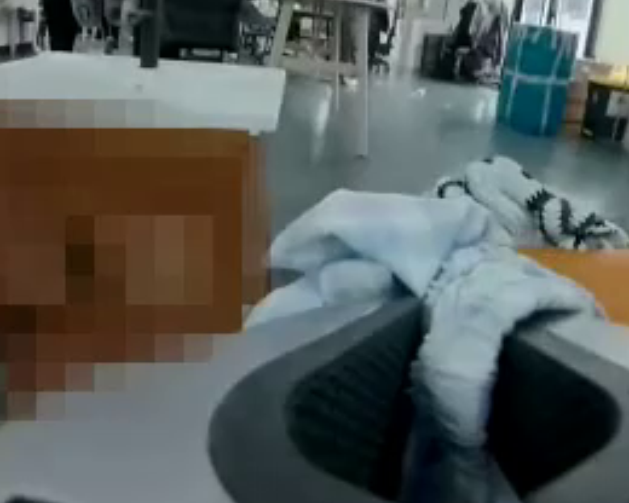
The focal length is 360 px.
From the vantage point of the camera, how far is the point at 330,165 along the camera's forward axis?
1.627 metres

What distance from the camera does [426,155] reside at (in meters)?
1.798

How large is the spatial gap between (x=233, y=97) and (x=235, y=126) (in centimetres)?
12.5

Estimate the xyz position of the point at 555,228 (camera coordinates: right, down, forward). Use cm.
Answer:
(52.0, -2.0, 70.5)

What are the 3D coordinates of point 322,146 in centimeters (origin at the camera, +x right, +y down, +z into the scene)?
(2.8, -52.7, 185.8)

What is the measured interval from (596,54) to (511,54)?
57.43 inches

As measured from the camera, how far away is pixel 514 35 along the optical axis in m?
2.292

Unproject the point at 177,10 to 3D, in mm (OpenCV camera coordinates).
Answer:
(-855, -1245, 1800)

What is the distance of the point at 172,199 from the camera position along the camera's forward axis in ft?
1.809

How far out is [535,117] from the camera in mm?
2395

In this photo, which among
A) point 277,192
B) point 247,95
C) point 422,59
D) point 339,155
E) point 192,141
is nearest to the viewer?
point 192,141

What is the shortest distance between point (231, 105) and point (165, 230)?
21.3 cm

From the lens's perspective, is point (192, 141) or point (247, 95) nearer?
point (192, 141)

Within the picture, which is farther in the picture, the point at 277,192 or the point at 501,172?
the point at 277,192

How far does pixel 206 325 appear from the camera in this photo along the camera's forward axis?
27.20 inches

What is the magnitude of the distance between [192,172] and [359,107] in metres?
1.237

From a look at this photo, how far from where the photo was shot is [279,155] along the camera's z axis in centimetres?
170.7

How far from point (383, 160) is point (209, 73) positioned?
1.118m

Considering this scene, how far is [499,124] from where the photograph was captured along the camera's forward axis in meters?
2.601

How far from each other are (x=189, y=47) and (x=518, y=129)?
8.171 ft

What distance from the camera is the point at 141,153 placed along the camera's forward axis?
510 millimetres

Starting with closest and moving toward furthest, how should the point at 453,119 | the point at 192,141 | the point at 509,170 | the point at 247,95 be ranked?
the point at 192,141, the point at 247,95, the point at 509,170, the point at 453,119

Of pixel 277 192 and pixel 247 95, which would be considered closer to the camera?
pixel 247 95
